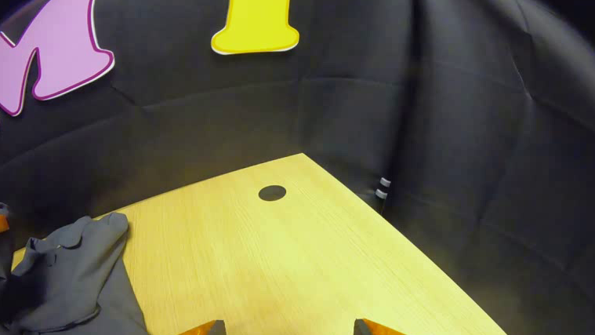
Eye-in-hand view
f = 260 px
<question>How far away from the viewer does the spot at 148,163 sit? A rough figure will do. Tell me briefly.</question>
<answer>Roughly 44 centimeters.</answer>
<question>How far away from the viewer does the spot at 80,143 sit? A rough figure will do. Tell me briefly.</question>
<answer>Roughly 33 centimeters.</answer>
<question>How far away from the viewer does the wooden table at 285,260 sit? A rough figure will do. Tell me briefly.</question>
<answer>Roughly 32 centimeters.</answer>
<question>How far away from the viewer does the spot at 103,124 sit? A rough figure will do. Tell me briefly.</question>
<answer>Roughly 34 centimeters.</answer>
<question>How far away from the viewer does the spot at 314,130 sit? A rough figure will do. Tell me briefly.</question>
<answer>Roughly 60 centimeters.</answer>
